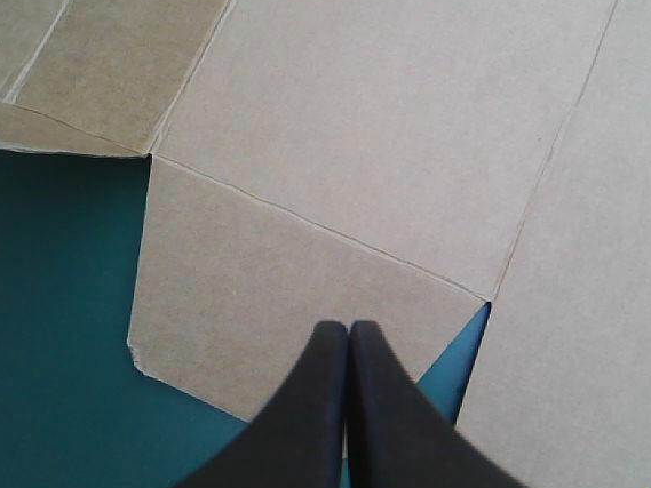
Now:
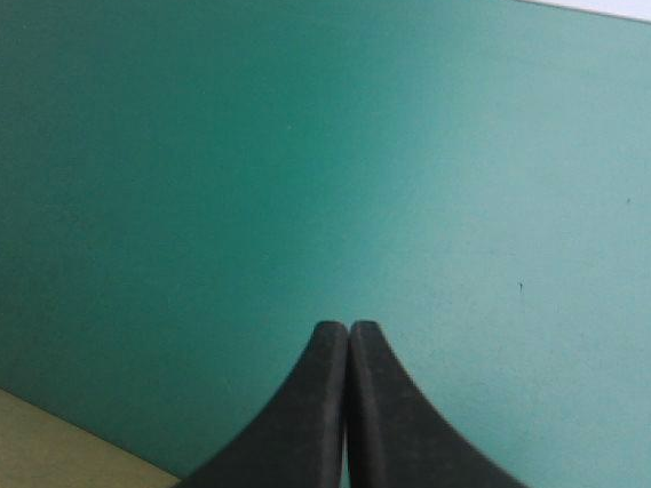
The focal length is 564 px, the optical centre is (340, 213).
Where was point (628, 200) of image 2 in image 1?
out of view
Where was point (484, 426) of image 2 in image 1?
out of view
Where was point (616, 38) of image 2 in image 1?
out of view
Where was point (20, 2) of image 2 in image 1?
out of view
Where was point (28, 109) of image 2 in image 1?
out of view
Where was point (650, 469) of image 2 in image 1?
out of view
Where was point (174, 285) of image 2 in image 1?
out of view
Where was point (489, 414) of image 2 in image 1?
out of view
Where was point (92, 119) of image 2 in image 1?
out of view
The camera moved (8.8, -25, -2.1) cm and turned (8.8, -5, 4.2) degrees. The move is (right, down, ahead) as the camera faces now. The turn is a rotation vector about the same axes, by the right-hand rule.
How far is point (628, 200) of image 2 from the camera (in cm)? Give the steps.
Same point in image 1: out of view, so can't triangulate
Depth ≈ 37.0 cm
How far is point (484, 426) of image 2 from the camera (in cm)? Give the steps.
Same point in image 1: out of view, so can't triangulate
Depth ≈ 33.5 cm
